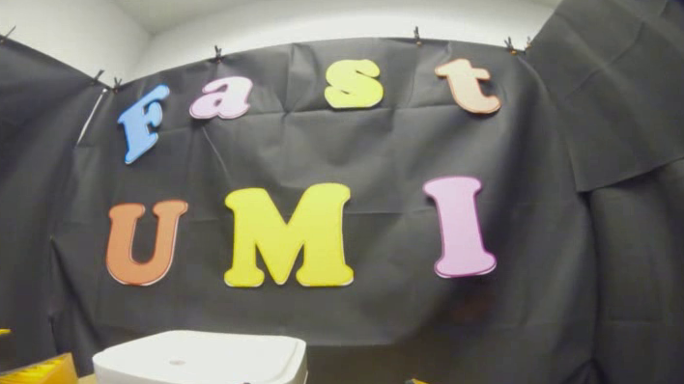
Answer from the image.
the spot at x=419, y=146 or the spot at x=457, y=223 farther away:
The spot at x=419, y=146.
the spot at x=457, y=223 to the spot at x=367, y=96 straight line:
0.524 metres.
estimated depth of the spot at x=410, y=102:
0.922 metres.
